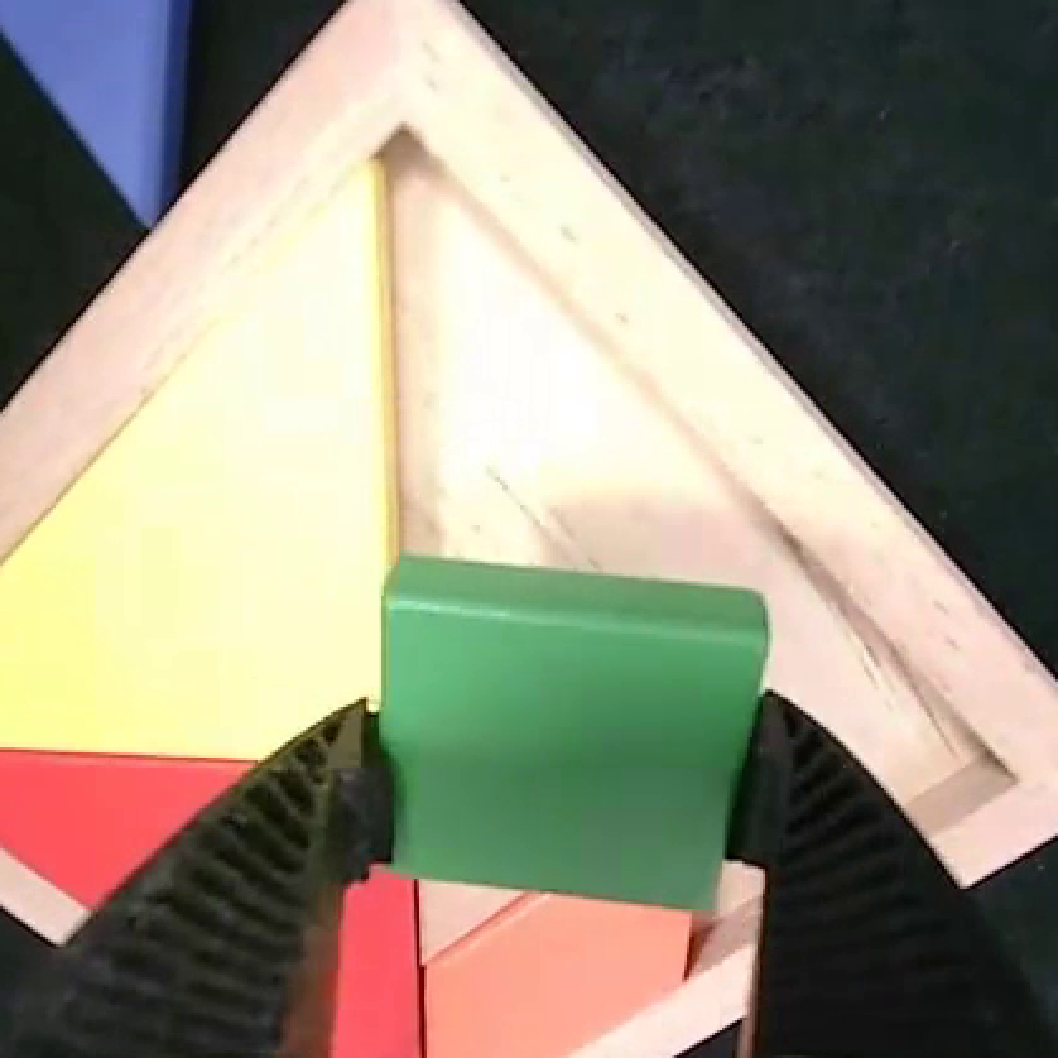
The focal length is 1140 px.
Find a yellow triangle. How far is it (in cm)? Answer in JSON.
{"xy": [215, 582], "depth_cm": 13.8}
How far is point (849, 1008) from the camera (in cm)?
8.7
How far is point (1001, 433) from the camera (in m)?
0.132
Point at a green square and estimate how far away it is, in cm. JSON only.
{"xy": [571, 733], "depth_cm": 11.4}
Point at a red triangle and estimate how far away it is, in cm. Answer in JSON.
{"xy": [114, 809], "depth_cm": 15.3}
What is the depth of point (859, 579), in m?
0.134
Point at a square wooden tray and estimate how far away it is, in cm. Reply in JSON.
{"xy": [743, 430], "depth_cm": 12.6}
